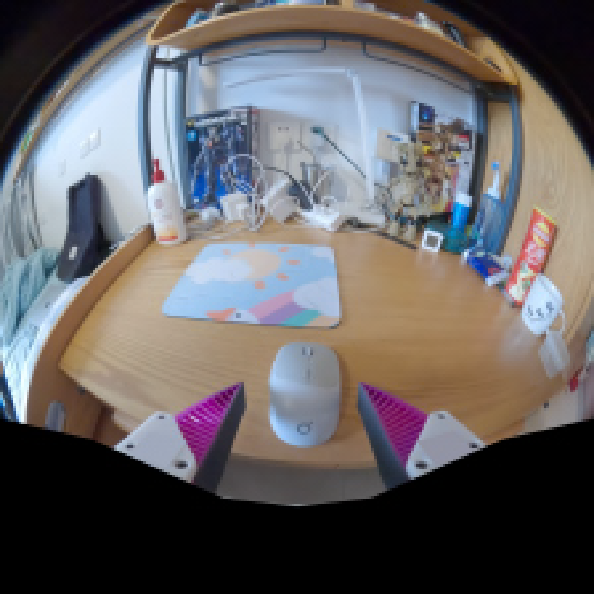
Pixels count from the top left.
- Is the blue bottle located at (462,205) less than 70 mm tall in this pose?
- no
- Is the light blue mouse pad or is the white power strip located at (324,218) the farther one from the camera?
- the white power strip
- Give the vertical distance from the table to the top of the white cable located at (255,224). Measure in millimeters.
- 162 mm
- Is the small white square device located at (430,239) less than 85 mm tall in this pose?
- yes
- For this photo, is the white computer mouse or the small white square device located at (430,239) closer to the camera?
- the white computer mouse
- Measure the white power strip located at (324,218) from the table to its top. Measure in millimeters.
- 46 mm
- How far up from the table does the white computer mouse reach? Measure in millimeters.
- 38 mm
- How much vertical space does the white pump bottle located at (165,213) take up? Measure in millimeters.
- 153 mm
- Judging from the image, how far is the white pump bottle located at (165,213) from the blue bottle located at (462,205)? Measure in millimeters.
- 720 mm
